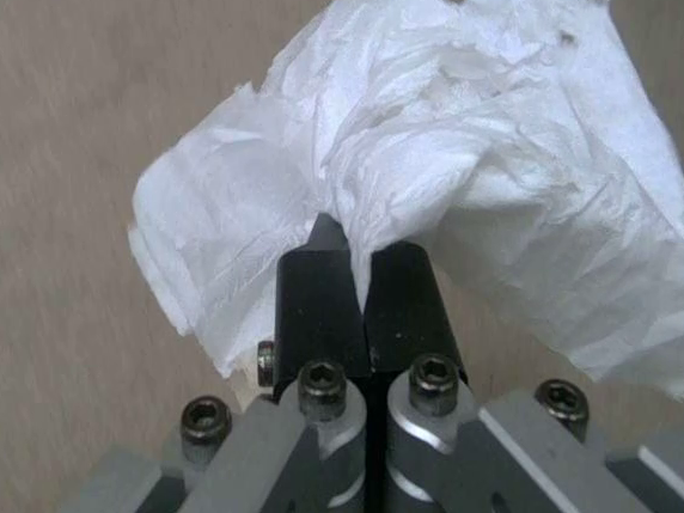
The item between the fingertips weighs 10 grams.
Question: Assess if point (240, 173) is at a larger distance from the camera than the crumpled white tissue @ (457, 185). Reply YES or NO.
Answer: YES

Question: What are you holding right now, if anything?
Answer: A crumpled white tissue

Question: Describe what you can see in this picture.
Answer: A gripper with black fingertips and grey metal links is pinching a crumpled piece of white tissue above a plain brownish surface.

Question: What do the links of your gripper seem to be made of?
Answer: They seem to be made of grey metal.

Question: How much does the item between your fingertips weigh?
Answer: It weighs 10 grams.

